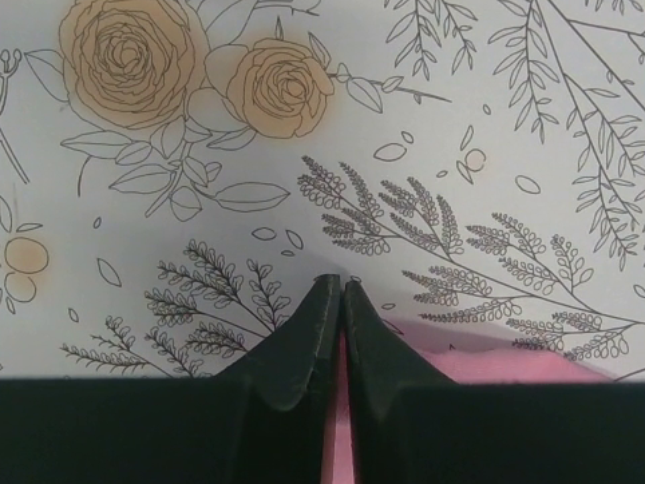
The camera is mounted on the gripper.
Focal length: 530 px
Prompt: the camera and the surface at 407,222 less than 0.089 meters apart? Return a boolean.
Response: False

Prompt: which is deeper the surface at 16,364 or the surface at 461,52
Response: The surface at 16,364

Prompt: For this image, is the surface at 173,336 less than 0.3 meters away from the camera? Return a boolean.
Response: True

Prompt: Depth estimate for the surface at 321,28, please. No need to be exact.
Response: 0.14 meters

